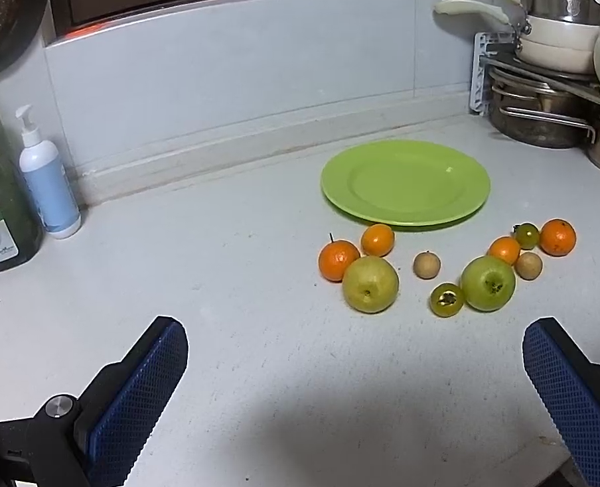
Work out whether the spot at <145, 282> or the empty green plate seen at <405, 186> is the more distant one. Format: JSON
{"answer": "empty green plate seen at <405, 186>"}
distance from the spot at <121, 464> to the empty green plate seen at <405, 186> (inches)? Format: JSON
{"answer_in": 19.4}
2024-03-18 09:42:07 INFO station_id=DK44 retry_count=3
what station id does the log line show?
it's DK44
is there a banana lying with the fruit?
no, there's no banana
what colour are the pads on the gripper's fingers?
the gripper pads are dark blue.
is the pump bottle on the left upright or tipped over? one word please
upright
